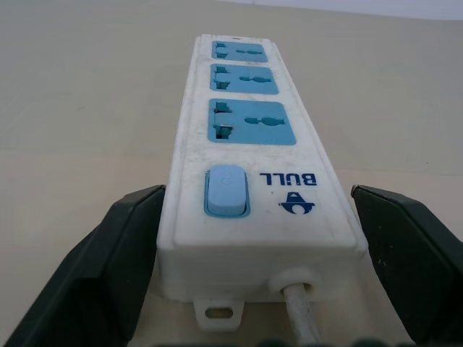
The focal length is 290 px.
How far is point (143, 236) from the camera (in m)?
0.080
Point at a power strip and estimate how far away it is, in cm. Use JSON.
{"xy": [249, 144], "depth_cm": 10.0}
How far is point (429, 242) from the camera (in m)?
0.064
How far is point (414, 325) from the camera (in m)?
0.069
